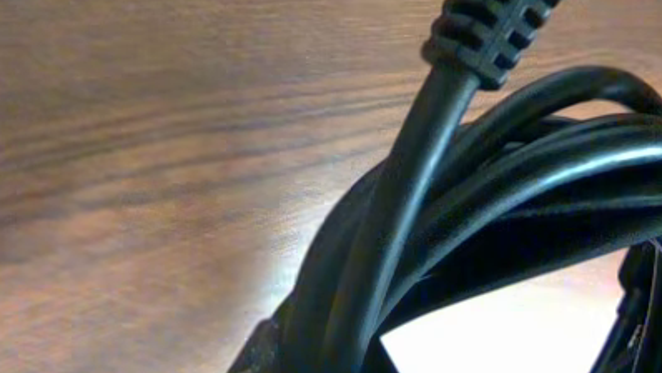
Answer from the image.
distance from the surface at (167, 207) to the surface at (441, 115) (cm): 14.7
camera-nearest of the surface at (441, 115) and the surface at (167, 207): surface at (441, 115)
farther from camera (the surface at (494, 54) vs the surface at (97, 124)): surface at (97, 124)
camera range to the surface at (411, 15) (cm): 28.3
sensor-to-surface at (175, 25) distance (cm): 20.3
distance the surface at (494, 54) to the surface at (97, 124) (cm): 15.1
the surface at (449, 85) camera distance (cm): 7.5
